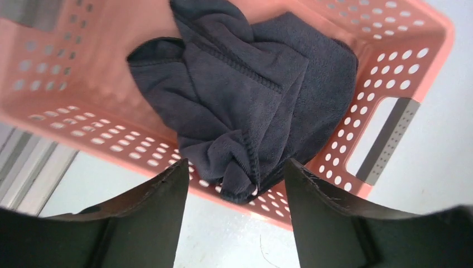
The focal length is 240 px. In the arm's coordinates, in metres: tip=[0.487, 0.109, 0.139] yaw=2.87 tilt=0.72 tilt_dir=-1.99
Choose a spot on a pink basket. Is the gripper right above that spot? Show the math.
Pink basket: at (401, 39)
Spot straight below the gripper: (230, 153)
Offset right in the image ≈ 0.163 m
Offset up in the image ≈ 0.093 m
Image right, in the arm's axes = (cos(yaw), sin(yaw)) = (cos(2.87), sin(2.87)) = (-0.963, 0.268)
Image up, in the arm's axes = (-sin(yaw), cos(yaw)) = (-0.268, -0.963)
Move = offset right · image right + offset up · image up = 0.163 · (-0.963, 0.268) + 0.093 · (-0.268, -0.963) = (-0.182, -0.046) m
New position = tip + move = (0.487, 0.109) + (-0.182, -0.046) = (0.305, 0.063) m
Length of the move = √((-0.182)² + (-0.046)²) = 0.188 m
Lined up (within 0.02 m)? 0.188 ≥ 0.02, so no
